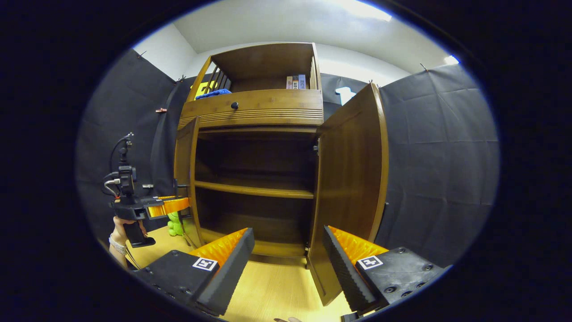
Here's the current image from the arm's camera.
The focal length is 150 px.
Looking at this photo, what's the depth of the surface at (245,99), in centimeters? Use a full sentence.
The camera is separated from the surface at (245,99) by 42.4 cm.
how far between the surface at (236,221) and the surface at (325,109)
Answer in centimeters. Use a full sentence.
The Euclidean distance from the surface at (236,221) to the surface at (325,109) measures 101.1 cm.
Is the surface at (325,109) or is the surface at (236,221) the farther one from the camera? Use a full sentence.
Measured from the camera, the farther of the surface at (325,109) and the surface at (236,221) is the surface at (325,109).
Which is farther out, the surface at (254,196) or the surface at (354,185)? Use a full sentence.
Of the two, the surface at (254,196) and the surface at (354,185), the farther is the surface at (254,196).
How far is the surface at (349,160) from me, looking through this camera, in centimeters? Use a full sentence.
The surface at (349,160) has a depth from the camera of 20.6 cm.
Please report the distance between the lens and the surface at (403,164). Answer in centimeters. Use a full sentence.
The surface at (403,164) sits 70.8 cm from the camera.
